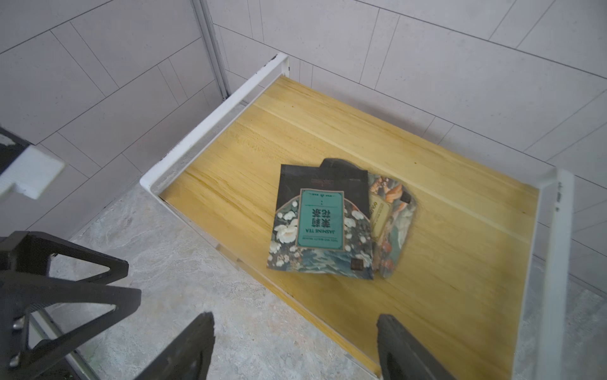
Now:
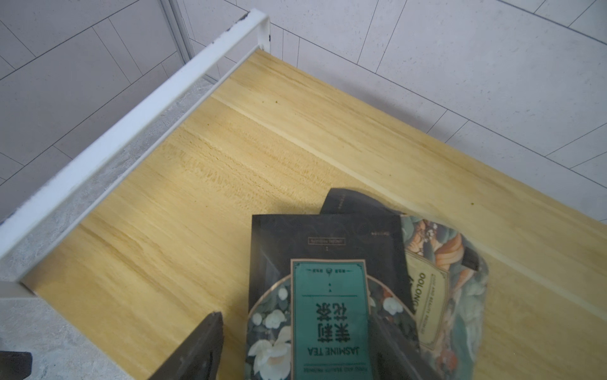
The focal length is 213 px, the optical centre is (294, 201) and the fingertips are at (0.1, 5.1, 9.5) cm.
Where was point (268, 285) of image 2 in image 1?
[287, 200]
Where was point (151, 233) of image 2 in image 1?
[222, 175]
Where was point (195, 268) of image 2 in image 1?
[246, 192]
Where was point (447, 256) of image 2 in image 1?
[392, 195]
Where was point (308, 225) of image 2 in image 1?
[312, 172]
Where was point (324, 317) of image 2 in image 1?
[316, 215]
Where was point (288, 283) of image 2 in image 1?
[298, 199]
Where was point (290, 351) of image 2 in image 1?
[296, 230]
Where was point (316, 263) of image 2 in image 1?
[315, 191]
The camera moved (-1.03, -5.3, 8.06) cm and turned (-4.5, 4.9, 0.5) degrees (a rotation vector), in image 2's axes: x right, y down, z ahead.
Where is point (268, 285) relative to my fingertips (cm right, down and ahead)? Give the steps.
Match in image 1: (287, 200)
Lens distortion: small
Without the rotation = (287, 200) rotated by (4.5, -4.9, -0.5) degrees = (269, 183)
Shift in y = 183 - 285 = -102 px
Pixels from centre = 183 - 201 = -18 px
Depth = (focal length · move down - pixels from centre · move ahead) / shift = (213 · (-5.3) - (-18) · 8.06) / (-102) = (-1128.9 - (-145.08)) / (-102) = -983.82 / (-102) = 9.6 cm
Right of the camera ≈ -1.2 cm
Down from the camera ≈ 3.5 cm
Offset = (right, down, depth) - fingertips = (-1.2, 3.5, 9.6) - (0.1, 5.1, 9.5) = (-1.3, -1.6, 0.1) cm
If I closed now, would that point be between the fingertips? maybe
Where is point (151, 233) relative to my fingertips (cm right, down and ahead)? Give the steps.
Match in image 1: (222, 175)
Lens distortion: small, but non-square pixels can throw off triangulation
Estimated depth ≈ 11.1 cm
Right of the camera ≈ -7.4 cm
Down from the camera ≈ 1.5 cm
Offset = (right, down, depth) - fingertips = (-7.4, 1.5, 11.1) - (0.1, 5.1, 9.5) = (-7.5, -3.6, 1.6) cm
If I closed now, would that point be between the fingertips? no
